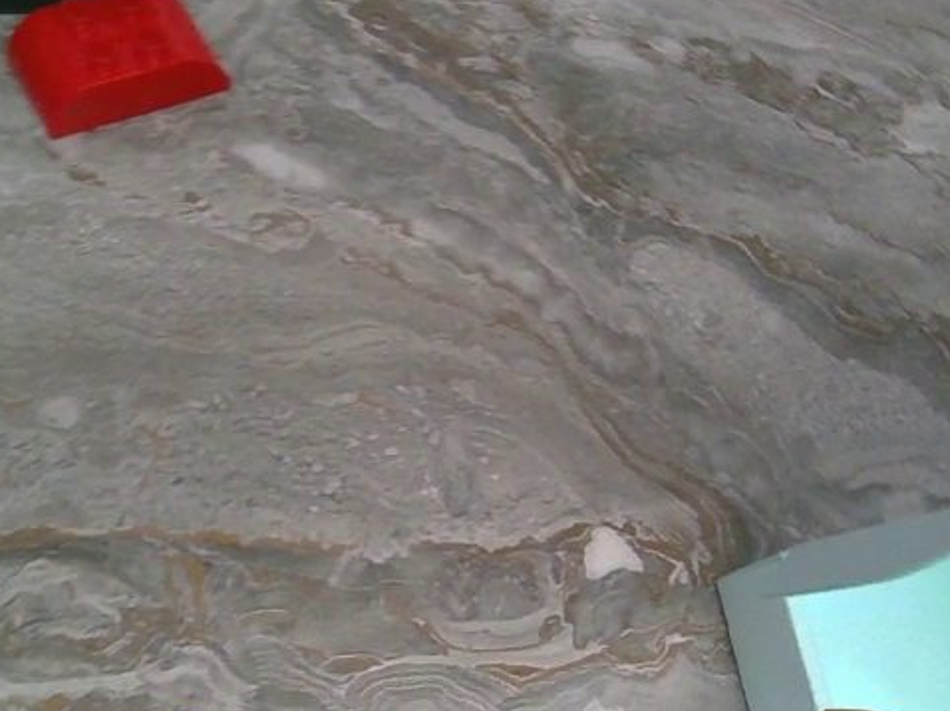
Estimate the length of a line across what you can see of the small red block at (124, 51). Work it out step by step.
Real size ≈ 6.0 cm
Edge pixels: (20, 81), (199, 30)
Apparent size = √((199 - 20)² + (81 - 30)²) = 186 px
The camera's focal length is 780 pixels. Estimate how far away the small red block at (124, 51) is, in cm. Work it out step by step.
Distance from the camera = focal length × real size / apparent size = 780 × 6.0 / 186 = 25.2 cm
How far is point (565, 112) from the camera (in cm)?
32.1
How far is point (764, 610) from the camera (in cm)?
25.5
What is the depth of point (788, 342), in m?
0.321
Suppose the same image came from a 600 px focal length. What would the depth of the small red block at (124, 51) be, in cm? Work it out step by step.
Distance from the camera = focal length × real size / apparent size = 600 × 6.0 / 186 = 19.4 cm
